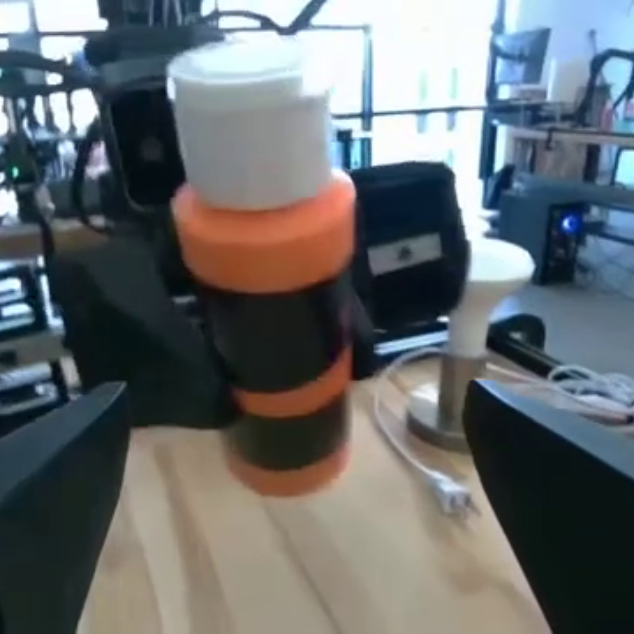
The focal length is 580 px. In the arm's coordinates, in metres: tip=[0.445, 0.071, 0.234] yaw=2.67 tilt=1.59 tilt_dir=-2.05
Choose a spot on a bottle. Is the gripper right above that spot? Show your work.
Bottle: at (265, 265)
Going straight down, the gripper lands: below the image
Offset right in the image ≈ -0.007 m
Offset up in the image ≈ 0.008 m
Image right, in the arm's axes = (cos(yaw), sin(yaw)) = (cos(2.67), sin(2.67)) = (-0.891, 0.454)
Image up, in the arm's axes = (-sin(yaw), cos(yaw)) = (-0.454, -0.891)
Move = offset right × image right + offset up × image up = -0.007 × (-0.891, 0.454) + 0.008 × (-0.454, -0.891) = (0.003, -0.010) m
Target = tip + move = (0.445, 0.071) + (0.003, -0.010) = (0.448, 0.061) m
Distance to move = √(0.003² + (-0.010)²) = 0.010 m
Lined up (within 0.02 m)? 0.010 < 0.02, so yes
